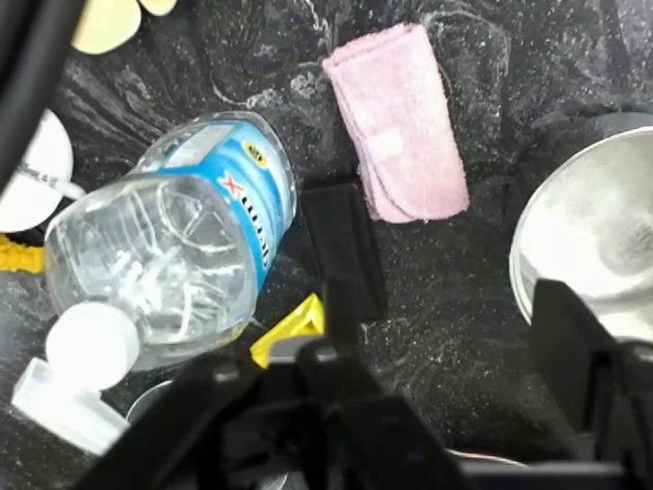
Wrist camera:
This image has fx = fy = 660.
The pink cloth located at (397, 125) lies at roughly 49.5cm from the camera.
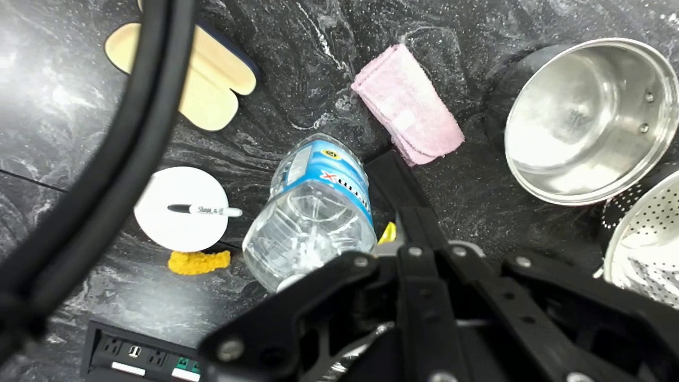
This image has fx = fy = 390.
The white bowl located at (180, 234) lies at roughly 52.3cm from the camera.
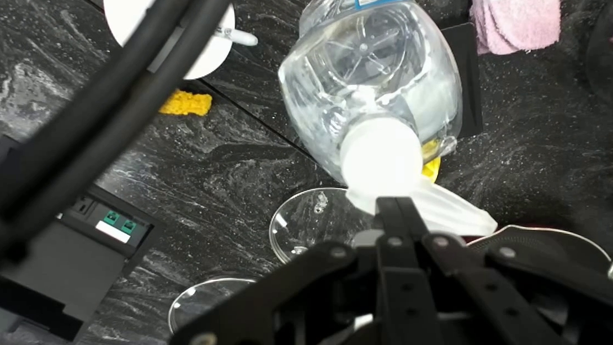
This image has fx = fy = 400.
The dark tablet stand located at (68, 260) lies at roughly 61.1cm from the camera.
